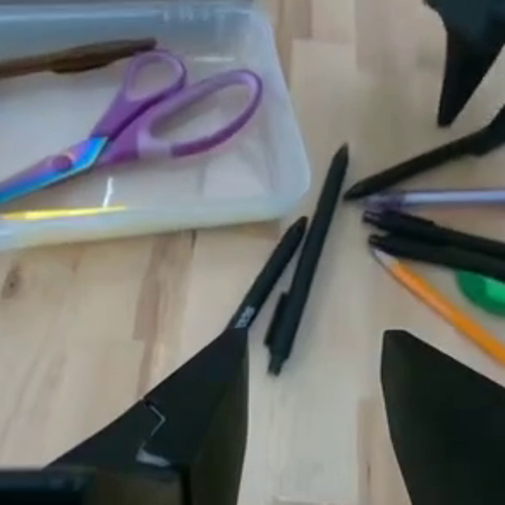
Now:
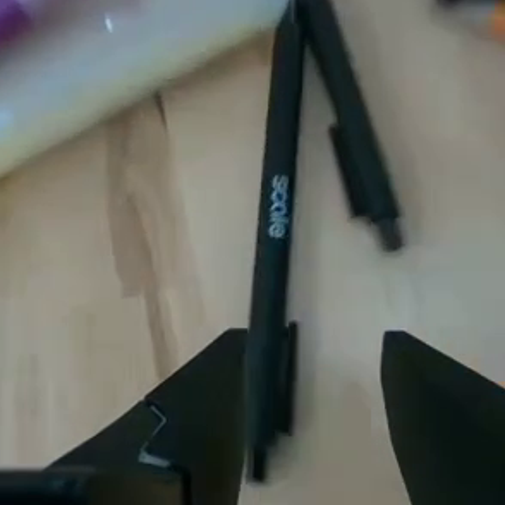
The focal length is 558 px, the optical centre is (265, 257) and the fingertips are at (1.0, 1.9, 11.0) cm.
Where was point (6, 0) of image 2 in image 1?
[131, 144]
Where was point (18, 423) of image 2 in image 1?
[40, 391]
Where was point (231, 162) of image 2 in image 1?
[223, 285]
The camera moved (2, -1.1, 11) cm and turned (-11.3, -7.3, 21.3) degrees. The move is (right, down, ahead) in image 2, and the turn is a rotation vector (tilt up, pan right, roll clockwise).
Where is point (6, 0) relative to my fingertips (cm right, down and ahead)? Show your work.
Same point in image 1: (131, 144)
Lens distortion: small
Without the rotation = (131, 144) rotated by (11.3, 7.3, -21.3) degrees = (145, 77)
Shift in x = 145 - 6 = 139 px
Pixels from centre = 145 - 265 = -120 px
Depth = (focal length × move right - pixels from centre × move ahead) / shift = (558 × 2 - (-120) × 11) / 139 = (1116 - (-1320)) / 139 = 2436 / 139 = 17.5 cm
Right of the camera ≈ -8.3 cm
Down from the camera ≈ -8.2 cm
From the fingertips = (right, down, depth) - fingertips = (-8.3, -8.2, 17.5) - (1.0, 1.9, 11.0) = (-9.3, -10.1, 6.5) cm
Between the fingers? no
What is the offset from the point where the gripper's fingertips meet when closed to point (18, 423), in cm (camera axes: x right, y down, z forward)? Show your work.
Same point in image 1: (40, 391)
Lens distortion: small
Without the rotation = (40, 391) rotated by (11.3, 7.3, -21.3) degrees = (164, 332)
Shift in x = 164 - 18 = 146 px
Pixels from centre = 164 - 265 = -101 px
Depth = (focal length × move right - pixels from centre × move ahead) / shift = (558 × 2 - (-101) × 11) / 146 = (1116 - (-1111)) / 146 = 2227 / 146 = 15.3 cm
Right of the camera = (x - centre x) × depth / focal length = (18 - 265) × 15.3 / 558 = -6.8 cm
Down from the camera = (y - centre y) × depth / focal length = (423 - 257) × 15.3 / 558 = 4.6 cm
From the fingertips = (right, down, depth) - fingertips = (-6.8, 4.6, 15.3) - (1.0, 1.9, 11.0) = (-7.8, 2.7, 4.3) cm
Between the fingers? no
